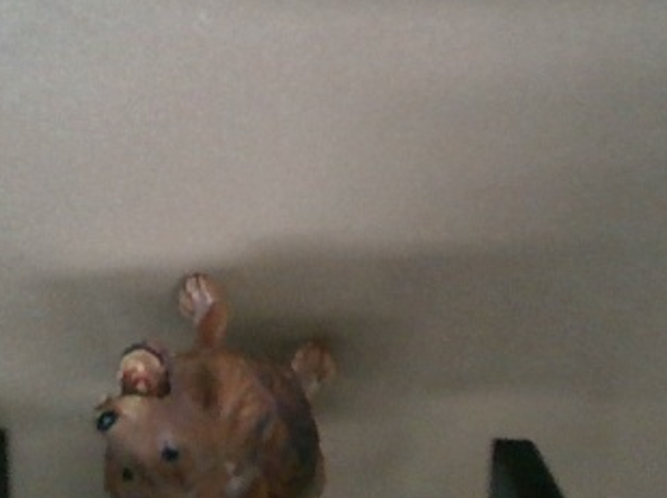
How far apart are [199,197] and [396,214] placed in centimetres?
4.3

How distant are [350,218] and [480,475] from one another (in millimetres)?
75

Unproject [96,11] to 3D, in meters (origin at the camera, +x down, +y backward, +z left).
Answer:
(-0.048, -0.164, 0.048)

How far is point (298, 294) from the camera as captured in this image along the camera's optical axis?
0.190 metres

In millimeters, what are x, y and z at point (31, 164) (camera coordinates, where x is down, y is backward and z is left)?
(-18, -179, 66)

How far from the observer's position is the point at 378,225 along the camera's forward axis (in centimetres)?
18.2

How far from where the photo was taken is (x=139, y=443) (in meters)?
0.131

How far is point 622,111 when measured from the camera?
17.0 centimetres

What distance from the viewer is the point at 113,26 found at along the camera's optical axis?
165 millimetres

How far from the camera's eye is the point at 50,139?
6.95 inches

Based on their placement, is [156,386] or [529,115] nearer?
[156,386]

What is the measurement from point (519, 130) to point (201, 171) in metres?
0.067

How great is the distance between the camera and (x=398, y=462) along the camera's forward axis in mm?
209

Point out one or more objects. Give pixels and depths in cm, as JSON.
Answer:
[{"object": "lion statue", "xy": [221, 462], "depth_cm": 13.2}]

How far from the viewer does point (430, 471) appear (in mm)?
210

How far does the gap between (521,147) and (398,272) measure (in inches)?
1.51

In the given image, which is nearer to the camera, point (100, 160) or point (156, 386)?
point (156, 386)

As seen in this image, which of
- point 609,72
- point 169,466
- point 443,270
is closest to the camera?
point 169,466
